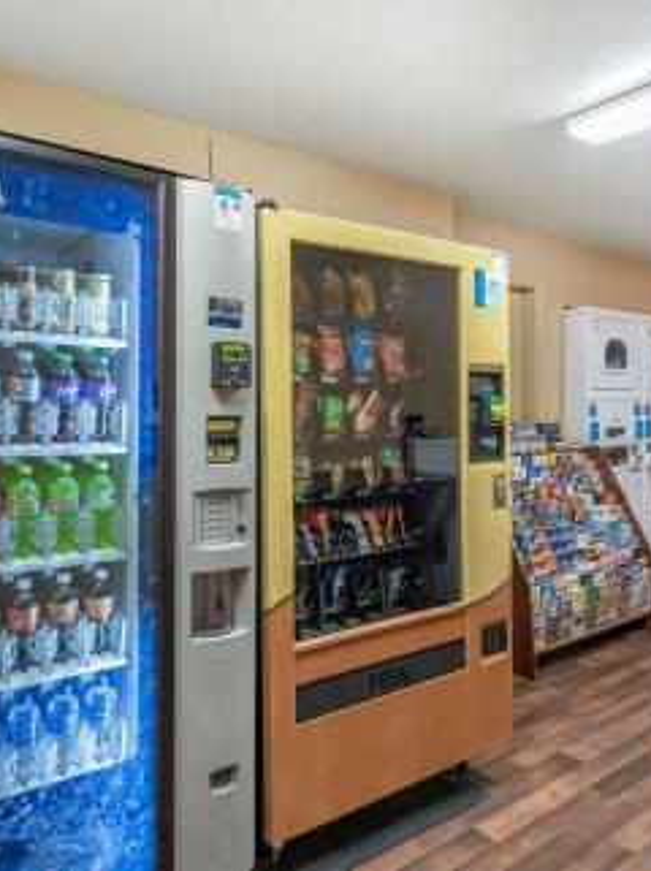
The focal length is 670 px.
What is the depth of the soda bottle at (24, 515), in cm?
181.2
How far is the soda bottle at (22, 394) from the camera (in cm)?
182.0
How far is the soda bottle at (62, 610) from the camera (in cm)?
185.9
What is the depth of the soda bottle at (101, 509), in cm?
192.3
